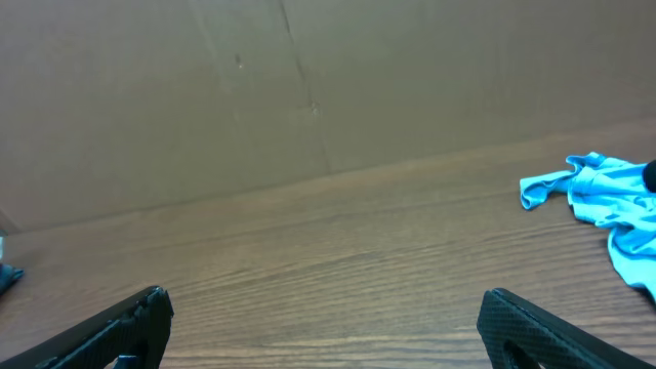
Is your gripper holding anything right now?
No, my gripper's fingers are apart with nothing between them.
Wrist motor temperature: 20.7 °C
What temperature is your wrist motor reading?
20.7 °C
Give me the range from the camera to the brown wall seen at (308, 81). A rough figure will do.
Depth: 57 cm.
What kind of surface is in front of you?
It's a brown surface with a wood-grain pattern, like a tabletop.
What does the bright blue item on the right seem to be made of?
It seems to be made of soft, slightly shiny fabric.
